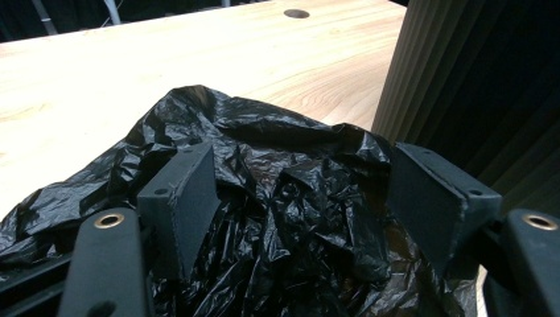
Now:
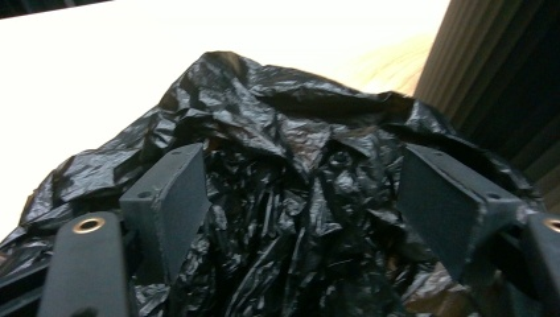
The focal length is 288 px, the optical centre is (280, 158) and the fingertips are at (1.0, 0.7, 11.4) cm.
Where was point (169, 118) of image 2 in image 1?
[135, 152]
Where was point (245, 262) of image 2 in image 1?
[204, 288]
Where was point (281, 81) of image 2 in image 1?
[245, 114]
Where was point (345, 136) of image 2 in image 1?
[294, 169]
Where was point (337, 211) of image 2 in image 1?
[286, 239]
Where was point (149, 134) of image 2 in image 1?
[116, 167]
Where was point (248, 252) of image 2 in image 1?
[208, 279]
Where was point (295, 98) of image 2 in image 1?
[257, 130]
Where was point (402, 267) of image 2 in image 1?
[356, 287]
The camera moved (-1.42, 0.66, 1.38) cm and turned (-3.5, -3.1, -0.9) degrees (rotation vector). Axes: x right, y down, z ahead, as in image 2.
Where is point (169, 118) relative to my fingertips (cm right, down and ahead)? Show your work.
In image 1: (135, 152)
Lens distortion: small
With the camera's turn undone = (135, 152) rotated by (3.5, 3.1, 0.9) degrees = (154, 133)
Shift in x = 154 - 169 = -15 px
Pixels from centre = 154 - 280 = -126 px
Depth = (focal length * move right - pixels from centre * move ahead) / shift = (288 * (-1.42) - (-126) * 1.38) / (-15) = (-408.96 - (-173.88)) / (-15) = -235.08 / (-15) = 15.7 cm
Right of the camera = (x - centre x) * depth / focal length = (169 - 280) * 15.7 / 288 = -6.1 cm
Down from the camera = (y - centre y) * depth / focal length = (118 - 158) * 15.7 / 288 = -2.2 cm
From the fingertips = (right, down, depth) - fingertips = (-6.1, -2.2, 15.7) - (1.0, 0.7, 11.4) = (-7.1, -2.9, 4.3) cm
Between the fingers? no
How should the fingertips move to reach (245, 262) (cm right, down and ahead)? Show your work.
In image 1: (204, 288)
Lens distortion: small
With the camera's turn undone = (204, 288) rotated by (3.5, 3.1, 0.9) degrees = (220, 265)
Shift in x = 220 - 245 = -25 px
Pixels from centre = 220 - 280 = -60 px
Depth = (focal length * move right - pixels from centre * move ahead) / shift = (288 * (-1.42) - (-60) * 1.38) / (-25) = (-408.96 - (-82.8)) / (-25) = -326.16 / (-25) = 13.0 cm
Right of the camera = (x - centre x) * depth / focal length = (245 - 280) * 13.0 / 288 = -1.6 cm
Down from the camera = (y - centre y) * depth / focal length = (262 - 158) * 13.0 / 288 = 4.7 cm
From the fingertips = (right, down, depth) - fingertips = (-1.6, 4.7, 13.0) - (1.0, 0.7, 11.4) = (-2.6, 4.0, 1.6) cm
Between the fingers? no
